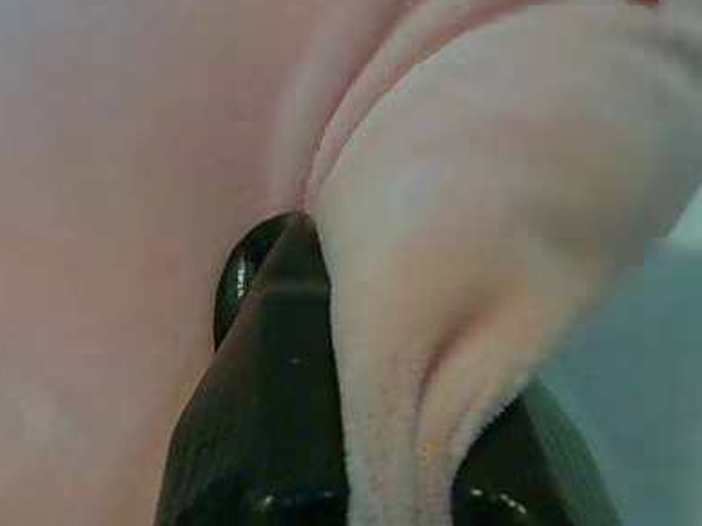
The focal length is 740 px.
distance camera the point at (300, 361)
Use a full sentence. The point at (300, 361) appears at a camera distance of 6.3 cm.
Say the depth of the point at (496, 169). Use a full sentence. The point at (496, 169) appears at a camera distance of 7.6 cm.
From where this photo was taken, how far away is the point at (367, 0)? Use a full sentence. The distance between the lens and the point at (367, 0) is 10.4 cm.
